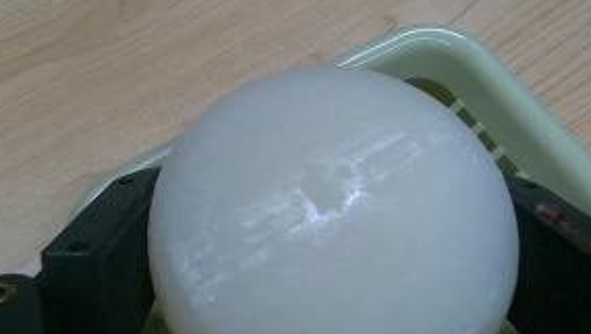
how much behind the surface at (465, 272) is the surface at (585, 34)
(in meters) No need to be exact.
0.10 metres
